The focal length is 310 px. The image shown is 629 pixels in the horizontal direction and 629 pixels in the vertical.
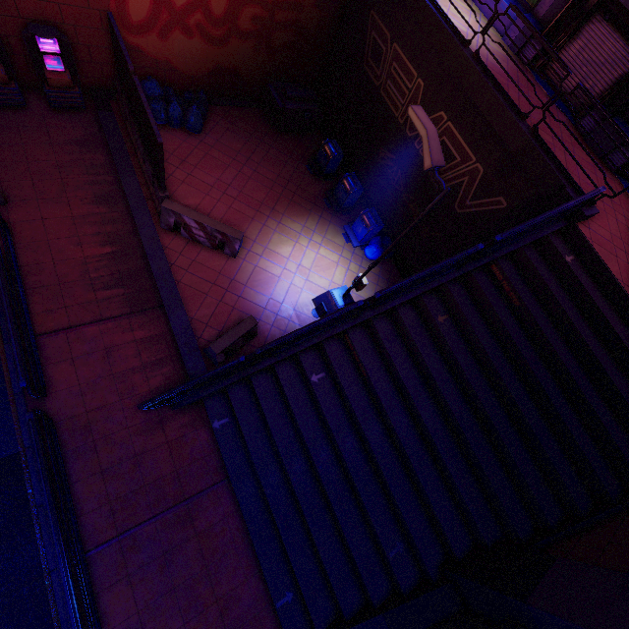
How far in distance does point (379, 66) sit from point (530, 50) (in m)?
5.36

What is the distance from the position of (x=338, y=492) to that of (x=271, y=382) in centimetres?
313

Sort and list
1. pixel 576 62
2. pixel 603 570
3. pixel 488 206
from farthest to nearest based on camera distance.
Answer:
pixel 576 62 → pixel 488 206 → pixel 603 570

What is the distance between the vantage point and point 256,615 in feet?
23.3

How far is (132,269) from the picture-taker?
9.16 meters

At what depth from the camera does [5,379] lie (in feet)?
24.0

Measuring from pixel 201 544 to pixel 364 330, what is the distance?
251 inches

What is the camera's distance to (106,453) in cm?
729

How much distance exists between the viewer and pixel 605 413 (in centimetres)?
720

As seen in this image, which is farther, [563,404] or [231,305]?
[231,305]

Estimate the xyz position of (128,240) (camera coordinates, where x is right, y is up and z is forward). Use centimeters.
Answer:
(-560, 223, 946)

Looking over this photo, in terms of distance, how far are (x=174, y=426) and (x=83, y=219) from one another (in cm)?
659

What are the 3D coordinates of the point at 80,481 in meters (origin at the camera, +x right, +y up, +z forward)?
(-5.17, -3.67, 6.93)

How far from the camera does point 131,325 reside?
8555 mm

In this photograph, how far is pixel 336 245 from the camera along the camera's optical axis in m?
12.4

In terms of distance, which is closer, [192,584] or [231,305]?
[192,584]

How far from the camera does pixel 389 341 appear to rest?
8.09 metres

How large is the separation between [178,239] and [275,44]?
8934mm

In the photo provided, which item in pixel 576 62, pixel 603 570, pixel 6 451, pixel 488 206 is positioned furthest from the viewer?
pixel 576 62

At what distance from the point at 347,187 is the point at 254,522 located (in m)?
11.6

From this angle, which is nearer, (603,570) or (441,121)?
(603,570)

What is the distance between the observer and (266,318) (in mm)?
10055

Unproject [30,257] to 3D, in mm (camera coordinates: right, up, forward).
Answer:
(-7501, 1495, 8320)
